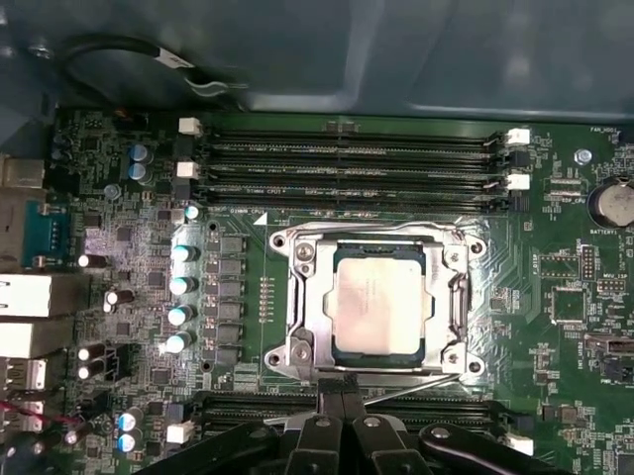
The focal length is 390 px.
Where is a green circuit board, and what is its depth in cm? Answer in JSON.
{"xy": [553, 284], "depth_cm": 18.6}
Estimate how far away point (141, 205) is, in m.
0.189
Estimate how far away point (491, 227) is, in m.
0.188
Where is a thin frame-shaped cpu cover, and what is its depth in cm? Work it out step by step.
Pixel: (309, 244)
Edge pixels: (287, 300), (469, 303)
Apparent size = sqrt((469 - 287)^2 + (303 - 300)^2) = 182 px
Real size ≈ 8.4 cm
Depth = focal length * real size / apparent size = 390 * 8.4 / 182 = 18.0 cm
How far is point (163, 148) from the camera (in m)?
0.190
